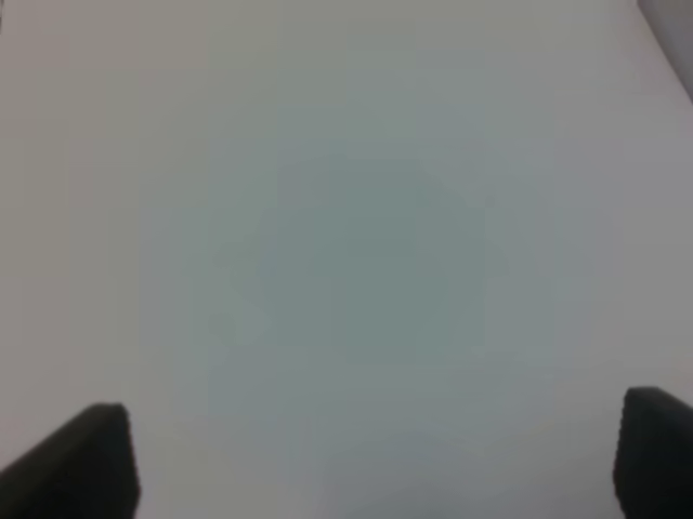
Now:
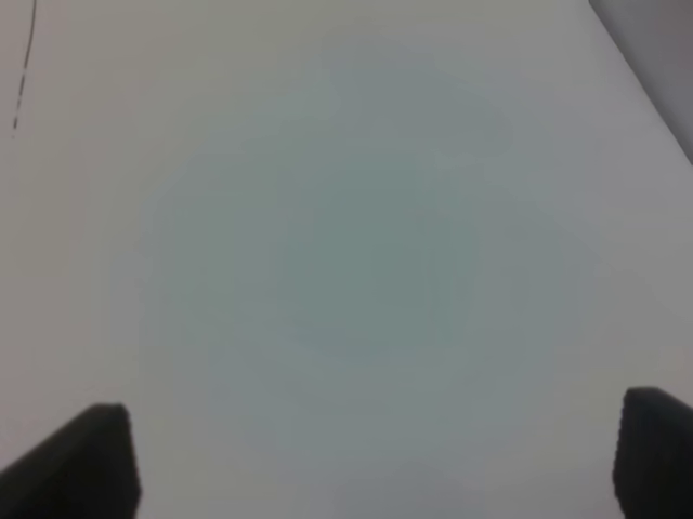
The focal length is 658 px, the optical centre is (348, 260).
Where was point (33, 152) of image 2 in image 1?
[14, 102]
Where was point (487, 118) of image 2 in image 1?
[495, 73]
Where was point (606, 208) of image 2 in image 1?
[617, 172]
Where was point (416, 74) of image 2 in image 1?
[421, 22]
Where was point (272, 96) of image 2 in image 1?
[267, 44]
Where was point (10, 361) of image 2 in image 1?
out of view
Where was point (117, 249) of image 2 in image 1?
[105, 208]
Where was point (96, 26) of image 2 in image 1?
out of view
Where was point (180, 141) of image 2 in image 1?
[170, 91]
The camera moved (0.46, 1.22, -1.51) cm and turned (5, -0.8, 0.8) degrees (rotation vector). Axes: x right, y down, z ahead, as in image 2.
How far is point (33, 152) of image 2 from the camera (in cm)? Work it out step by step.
Same point in image 1: (14, 102)
Lens distortion: small
Without the rotation = (14, 102) rotated by (-5, 0.8, -0.8) degrees = (29, 167)
Disparity in y = 167 - 152 = 15 px
Pixels from centre = 167 - 260 = -93 px
Depth = (focal length × move down - pixels from centre × move ahead) / disparity = (658 × 1.22 - (-93) × (-1.51)) / 15 = (802.76 - 140.43) / 15 = 662.33 / 15 = 44.2 cm
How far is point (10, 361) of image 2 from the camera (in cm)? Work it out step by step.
Same point in image 1: out of view, so can't triangulate
Estimated depth ≈ 35.6 cm
